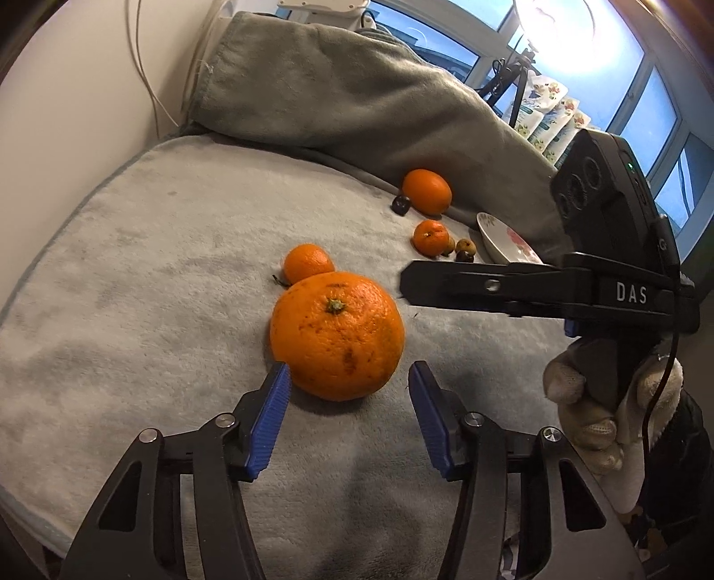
Quick check: is the large orange at (335, 325) more than 4.6 centimetres wide? (Y/N) -> Y
To reach the grey plush cloth at (360, 99), which is stationary, would the large orange at (335, 325) move closer to the camera or farther from the camera? -> Farther
To drag the grey plush cloth at (360, 99) across to the large orange at (335, 325), does it go up or down in the image? -> Down
